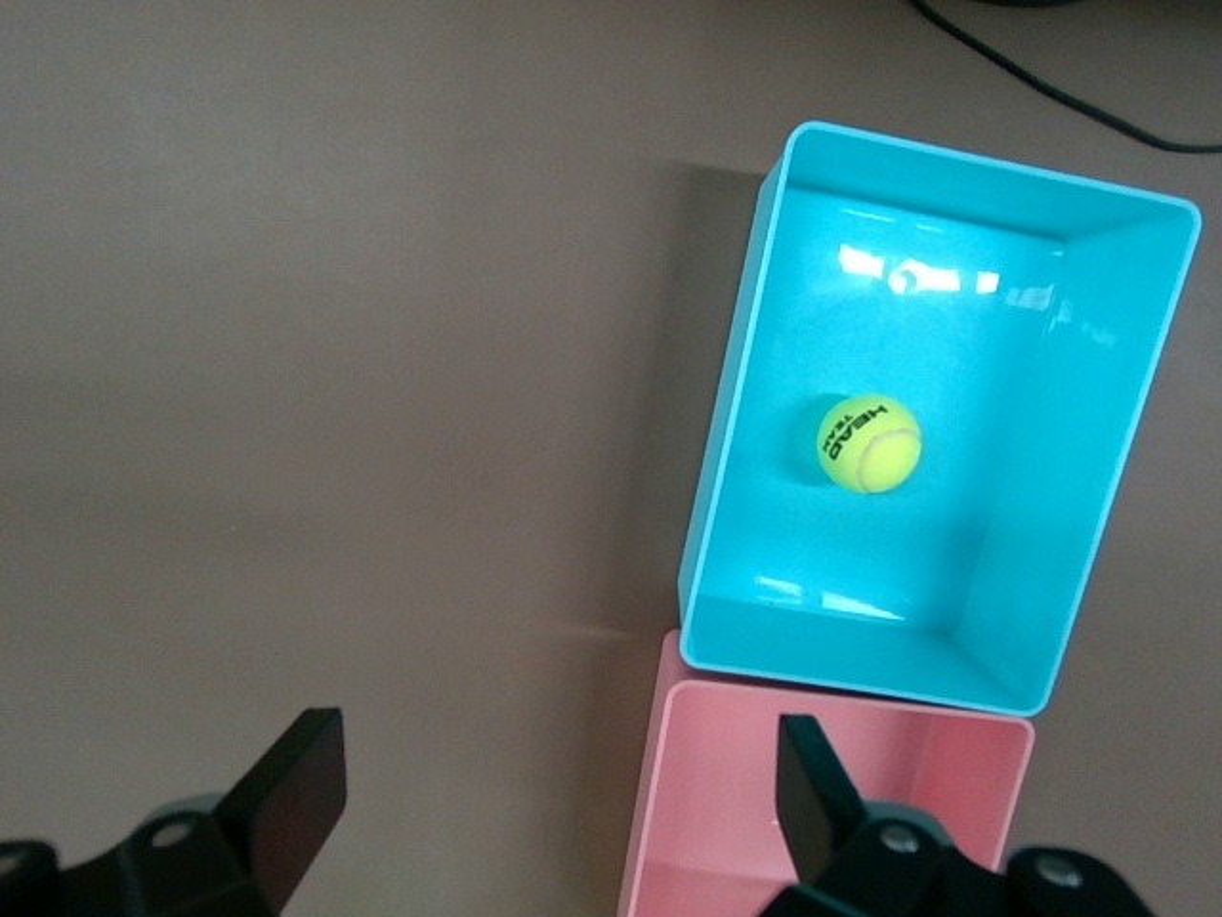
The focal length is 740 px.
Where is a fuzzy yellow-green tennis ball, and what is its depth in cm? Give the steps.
Pixel: (867, 434)
Endpoints: (818, 443), (921, 443)
Size in the image = 921 − 818 = 103 px
Physical size ≈ 6.4 cm
Depth = focal length × physical size ÷ size in the image = 740 × 6.4 ÷ 103 = 46.0 cm
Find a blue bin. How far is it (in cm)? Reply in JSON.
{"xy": [995, 295], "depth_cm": 51.4}
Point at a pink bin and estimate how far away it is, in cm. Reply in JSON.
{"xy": [707, 851], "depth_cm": 58.7}
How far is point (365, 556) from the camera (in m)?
0.530
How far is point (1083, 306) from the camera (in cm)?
48.5
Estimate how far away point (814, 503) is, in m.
0.539
